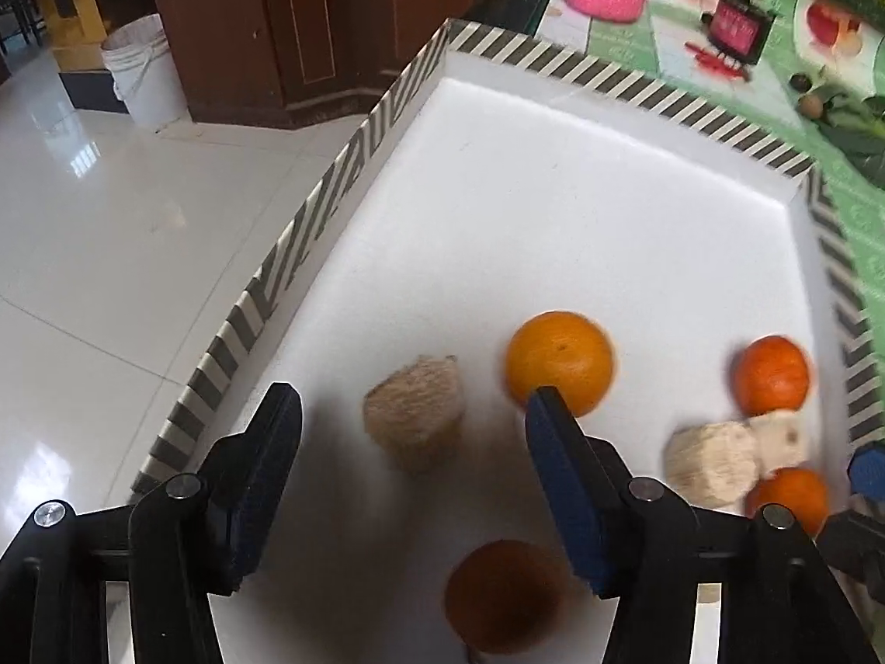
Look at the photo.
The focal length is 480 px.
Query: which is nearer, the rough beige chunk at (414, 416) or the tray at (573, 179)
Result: I'd say the rough beige chunk.
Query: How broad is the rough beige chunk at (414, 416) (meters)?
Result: 0.029 meters or so.
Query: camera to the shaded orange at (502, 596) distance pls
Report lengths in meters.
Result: It's about 0.094 meters away.
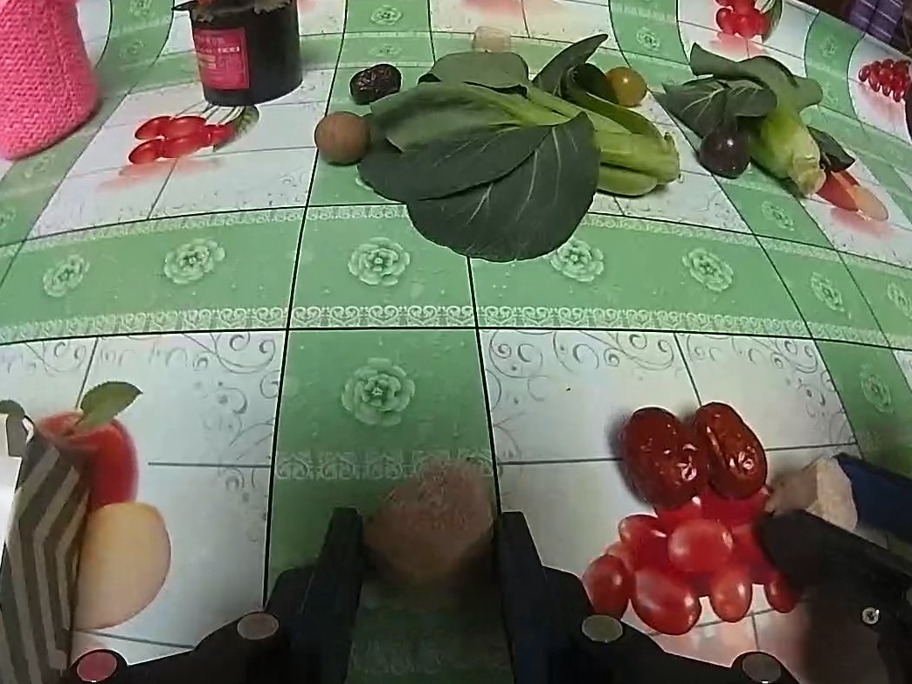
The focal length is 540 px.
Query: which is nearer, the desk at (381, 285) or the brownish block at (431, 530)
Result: I'd say the brownish block.
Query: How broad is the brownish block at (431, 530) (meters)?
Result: 0.026 meters or so.
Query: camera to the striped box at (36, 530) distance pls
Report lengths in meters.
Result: It's about 0.095 meters away.
